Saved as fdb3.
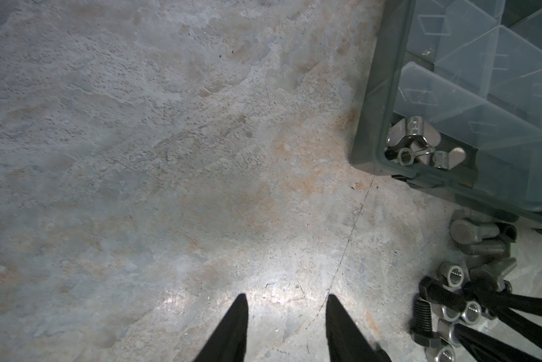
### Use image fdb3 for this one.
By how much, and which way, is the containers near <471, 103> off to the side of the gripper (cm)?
right 14.8cm

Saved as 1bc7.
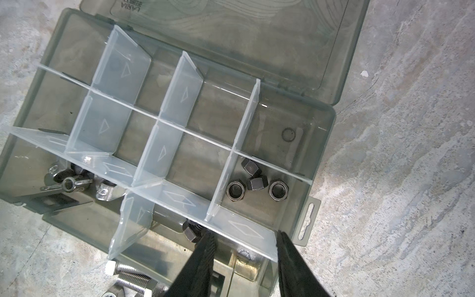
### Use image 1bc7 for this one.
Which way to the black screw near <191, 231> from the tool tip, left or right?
left

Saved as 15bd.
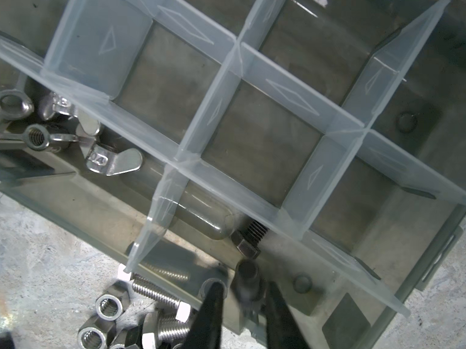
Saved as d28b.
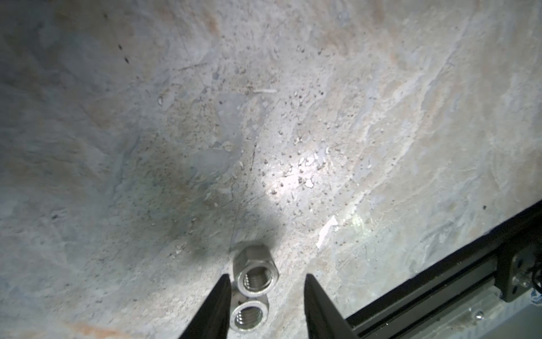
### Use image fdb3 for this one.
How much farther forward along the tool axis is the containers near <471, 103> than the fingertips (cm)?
around 10.8cm

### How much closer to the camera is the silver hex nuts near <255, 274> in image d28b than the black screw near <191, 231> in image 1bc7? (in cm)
6.8cm

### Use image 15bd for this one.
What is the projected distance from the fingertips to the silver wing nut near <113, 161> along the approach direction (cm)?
around 7.1cm

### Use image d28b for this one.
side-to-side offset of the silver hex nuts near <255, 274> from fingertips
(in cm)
left 0.6cm

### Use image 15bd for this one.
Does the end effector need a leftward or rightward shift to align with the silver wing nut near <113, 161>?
left

